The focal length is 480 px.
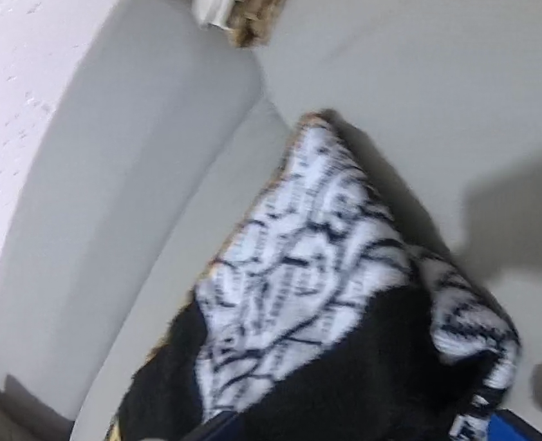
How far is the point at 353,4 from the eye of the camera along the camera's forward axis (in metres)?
0.34

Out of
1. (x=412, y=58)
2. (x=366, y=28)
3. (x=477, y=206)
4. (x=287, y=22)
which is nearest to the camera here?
(x=477, y=206)

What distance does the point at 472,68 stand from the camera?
0.682 ft

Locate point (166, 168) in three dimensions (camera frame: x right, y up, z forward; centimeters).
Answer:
(-14.6, 7.4, 65.2)

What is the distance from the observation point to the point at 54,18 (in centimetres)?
65.1

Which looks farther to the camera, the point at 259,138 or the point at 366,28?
the point at 259,138

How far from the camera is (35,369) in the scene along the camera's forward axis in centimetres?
83.5

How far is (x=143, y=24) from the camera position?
58.7 centimetres

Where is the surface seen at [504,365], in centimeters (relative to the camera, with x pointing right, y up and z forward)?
(8.9, -5.4, 16.0)

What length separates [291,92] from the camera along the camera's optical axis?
449 mm

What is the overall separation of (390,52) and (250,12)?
0.25m

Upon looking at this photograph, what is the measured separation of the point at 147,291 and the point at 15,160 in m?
0.36

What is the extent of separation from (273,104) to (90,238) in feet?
1.17

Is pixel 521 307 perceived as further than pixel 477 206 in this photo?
No

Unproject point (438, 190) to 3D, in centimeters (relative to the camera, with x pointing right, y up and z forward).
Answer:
(7.7, 1.5, 21.3)

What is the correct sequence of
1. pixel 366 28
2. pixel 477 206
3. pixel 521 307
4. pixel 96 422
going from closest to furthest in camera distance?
pixel 521 307 → pixel 477 206 → pixel 366 28 → pixel 96 422

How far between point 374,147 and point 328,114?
0.09 meters

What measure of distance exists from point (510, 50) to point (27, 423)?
1093 millimetres

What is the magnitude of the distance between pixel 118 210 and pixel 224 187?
19.8 centimetres

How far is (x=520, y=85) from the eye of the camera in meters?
0.18

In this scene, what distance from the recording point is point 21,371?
844 millimetres

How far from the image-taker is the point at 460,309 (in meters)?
0.17

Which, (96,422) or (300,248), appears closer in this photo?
(300,248)
